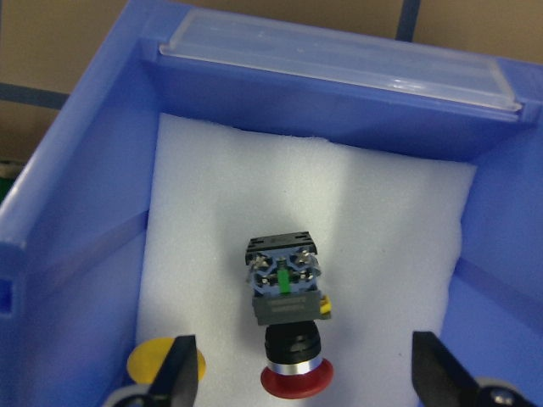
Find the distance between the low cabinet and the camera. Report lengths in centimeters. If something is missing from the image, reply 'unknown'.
unknown
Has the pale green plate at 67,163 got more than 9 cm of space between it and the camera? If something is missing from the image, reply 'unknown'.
unknown
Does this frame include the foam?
Yep.
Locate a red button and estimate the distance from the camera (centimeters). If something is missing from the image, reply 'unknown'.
288,326, 19.1 cm
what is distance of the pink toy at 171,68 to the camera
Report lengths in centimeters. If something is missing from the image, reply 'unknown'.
unknown
